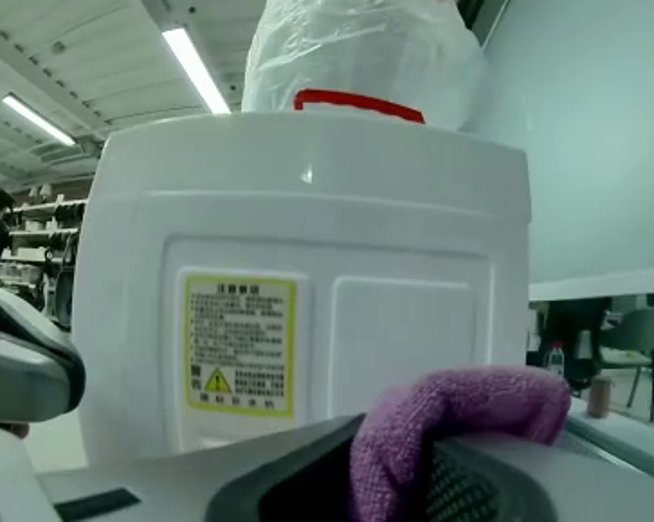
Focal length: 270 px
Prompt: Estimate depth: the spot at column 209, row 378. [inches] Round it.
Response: 5 inches

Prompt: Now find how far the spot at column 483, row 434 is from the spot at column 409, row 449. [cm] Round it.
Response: 3 centimeters

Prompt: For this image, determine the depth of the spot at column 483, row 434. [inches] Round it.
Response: 3 inches

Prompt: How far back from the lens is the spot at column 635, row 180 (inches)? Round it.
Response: 12 inches

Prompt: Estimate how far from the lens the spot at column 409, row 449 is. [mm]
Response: 63 millimeters

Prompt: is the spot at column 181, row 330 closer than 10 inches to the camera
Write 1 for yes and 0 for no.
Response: 1

